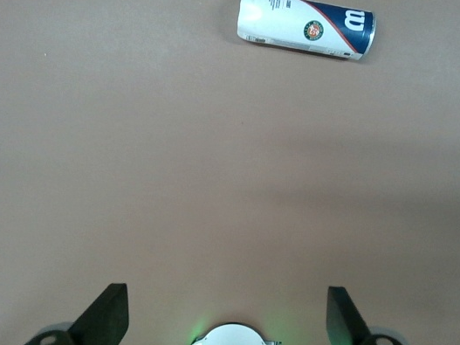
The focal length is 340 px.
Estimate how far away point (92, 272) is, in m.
0.712
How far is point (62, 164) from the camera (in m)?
0.646
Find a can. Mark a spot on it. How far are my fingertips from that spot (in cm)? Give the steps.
Where the fingertips would meet: at (228, 305), depth ~ 16.4 cm
Can: at (273, 18), depth ~ 51.4 cm
Ahead = object depth - fingertip depth = 51.4 - 16.4 = 35.0 cm
Right of the fingertips ~ 4.7 cm
Down from the fingertips ~ -30.4 cm
Total distance = sqrt(ahead**2 + right**2 + down**2) = sqrt(35.0**2 + 4.7**2 + (-30.4)**2) = 46.6 cm
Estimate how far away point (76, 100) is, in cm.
61.3
